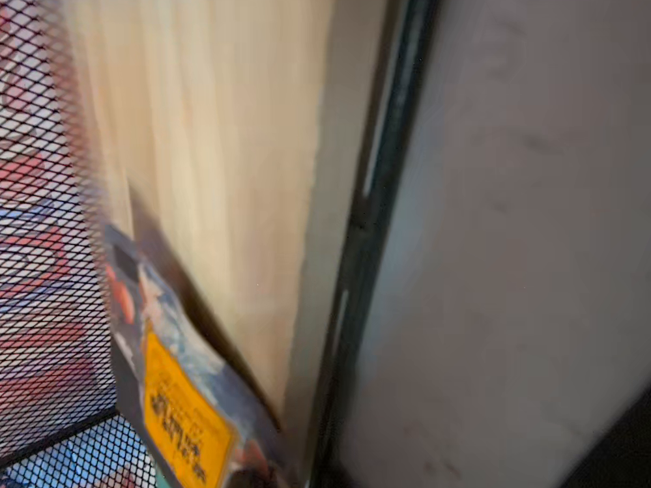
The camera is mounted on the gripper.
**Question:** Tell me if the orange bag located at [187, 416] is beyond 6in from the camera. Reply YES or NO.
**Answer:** NO.

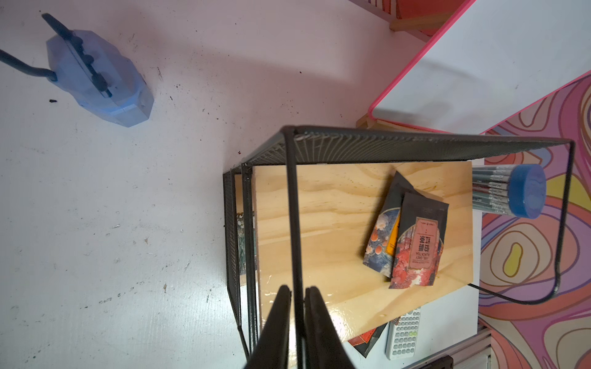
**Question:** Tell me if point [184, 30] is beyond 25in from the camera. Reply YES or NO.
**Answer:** NO.

